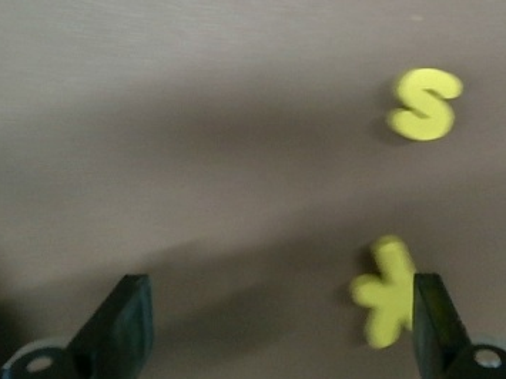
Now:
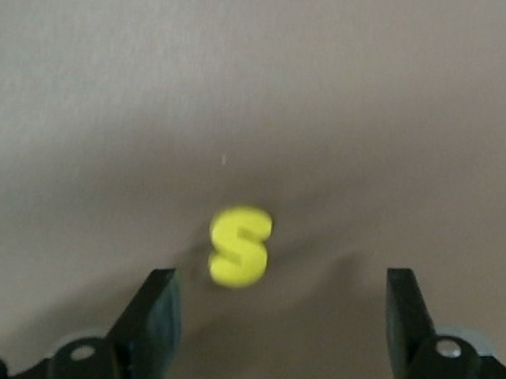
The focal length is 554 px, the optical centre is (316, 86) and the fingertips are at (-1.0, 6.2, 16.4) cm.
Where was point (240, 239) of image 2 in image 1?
[428, 97]
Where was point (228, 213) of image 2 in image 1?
[417, 72]
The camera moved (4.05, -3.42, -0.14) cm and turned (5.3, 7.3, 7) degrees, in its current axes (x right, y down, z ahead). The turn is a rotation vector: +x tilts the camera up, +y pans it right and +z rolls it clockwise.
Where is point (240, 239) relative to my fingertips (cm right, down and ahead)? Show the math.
Match in image 1: (428, 97)
Lens distortion: small
With the camera's turn undone = (428, 97) rotated by (-5.3, -7.3, -7) degrees = (360, 138)
Parallax in x = 360 − 240 = 120 px
Pixels from centre = 360 − 316 = 44 px
Depth = (focal length × move right − pixels from centre × move ahead) ÷ parallax = (554 × 4.05 − 44 × (-0.14)) ÷ 120 = (2243.7 − (-6.16)) ÷ 120 = 2249.86 ÷ 120 = 18.7 cm
Right of the camera = (x − centre x) × depth ÷ focal length = (240 − 316) × 18.7 ÷ 554 = -2.6 cm
Down from the camera = (y − centre y) × depth ÷ focal length = (239 − 86) × 18.7 ÷ 554 = 5.2 cm
From the fingertips = (right, down, depth) − fingertips = (-2.6, 5.2, 18.7) − (-1.0, 6.2, 16.4) = (-1.6, -1.0, 2.3) cm
Is that point where the fingertips would close? no
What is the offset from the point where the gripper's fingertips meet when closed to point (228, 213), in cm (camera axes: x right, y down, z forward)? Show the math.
Match in image 1: (417, 72)
Lens distortion: small
With the camera's turn undone = (417, 72) rotated by (-5.3, -7.3, -7) degrees = (346, 115)
Parallax in x = 346 − 228 = 118 px
Pixels from centre = 346 − 316 = 30 px
Depth = (focal length × move right − pixels from centre × move ahead) ÷ parallax = (554 × 4.05 − 30 × (-0.14)) ÷ 118 = (2243.7 − (-4.2)) ÷ 118 = 2247.9 ÷ 118 = 19.1 cm
Right of the camera = (x − centre x) × depth ÷ focal length = (228 − 316) × 19.1 ÷ 554 = -3.0 cm
Down from the camera = (y − centre y) × depth ÷ focal length = (213 − 86) × 19.1 ÷ 554 = 4.4 cm
From the fingertips = (right, down, depth) − fingertips = (-3.0, 4.4, 19.1) − (-1.0, 6.2, 16.4) = (-2.0, -1.8, 2.7) cm
Is that point where the fingertips would close? no
